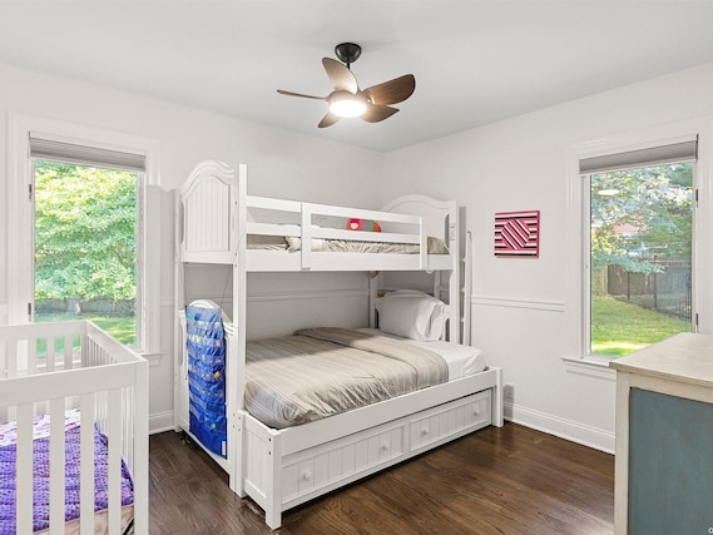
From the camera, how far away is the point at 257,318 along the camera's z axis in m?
3.57

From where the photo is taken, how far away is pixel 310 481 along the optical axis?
7.26 ft

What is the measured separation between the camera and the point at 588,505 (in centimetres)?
223

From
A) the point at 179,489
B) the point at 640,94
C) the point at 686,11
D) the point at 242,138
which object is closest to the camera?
the point at 686,11

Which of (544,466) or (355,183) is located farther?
(355,183)

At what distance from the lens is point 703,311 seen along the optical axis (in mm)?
2484

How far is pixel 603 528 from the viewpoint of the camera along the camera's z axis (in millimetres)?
2035

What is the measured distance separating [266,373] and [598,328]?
2.38m

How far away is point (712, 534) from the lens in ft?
3.95

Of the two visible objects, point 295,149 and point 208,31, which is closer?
point 208,31

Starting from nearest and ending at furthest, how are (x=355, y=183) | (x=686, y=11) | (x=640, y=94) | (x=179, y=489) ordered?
(x=686, y=11) → (x=179, y=489) → (x=640, y=94) → (x=355, y=183)

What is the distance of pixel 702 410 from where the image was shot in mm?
1214

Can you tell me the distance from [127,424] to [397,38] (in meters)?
2.20

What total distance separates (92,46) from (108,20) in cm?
35

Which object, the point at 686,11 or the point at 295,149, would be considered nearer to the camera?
the point at 686,11

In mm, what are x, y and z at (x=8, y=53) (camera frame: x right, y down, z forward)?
(-2002, -1231, 2363)

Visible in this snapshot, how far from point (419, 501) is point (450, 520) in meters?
0.21

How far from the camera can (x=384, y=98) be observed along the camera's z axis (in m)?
2.31

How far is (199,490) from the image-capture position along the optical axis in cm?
231

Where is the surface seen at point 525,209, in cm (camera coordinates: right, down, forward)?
(134, -46, 330)

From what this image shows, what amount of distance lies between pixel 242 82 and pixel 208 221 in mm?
964

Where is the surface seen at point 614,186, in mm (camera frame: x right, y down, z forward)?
(1825, -576, 2958)

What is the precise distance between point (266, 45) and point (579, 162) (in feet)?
7.45
